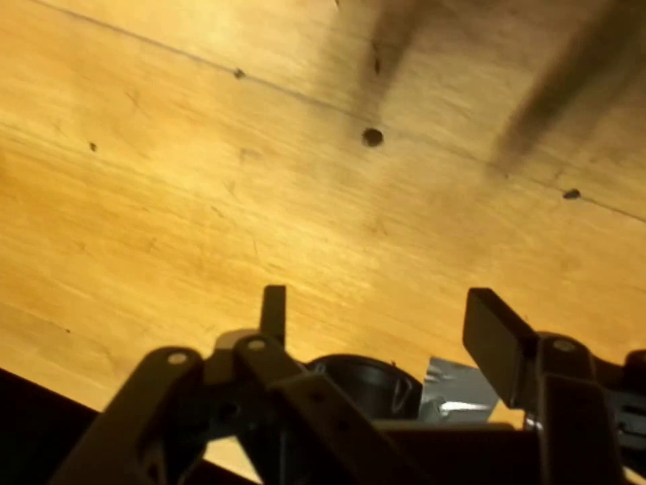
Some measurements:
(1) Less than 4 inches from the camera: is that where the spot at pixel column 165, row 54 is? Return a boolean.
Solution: false
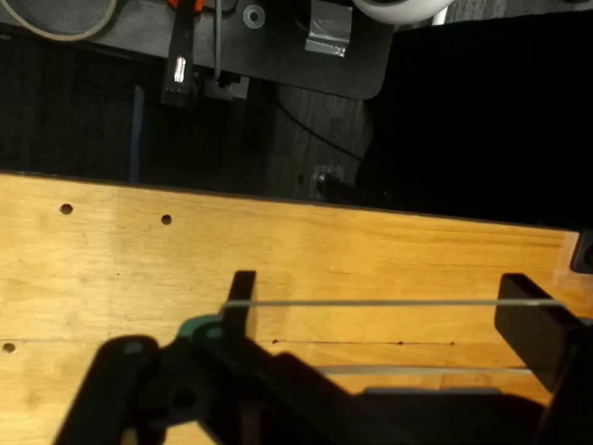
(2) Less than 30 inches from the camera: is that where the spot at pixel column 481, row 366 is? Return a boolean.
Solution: true
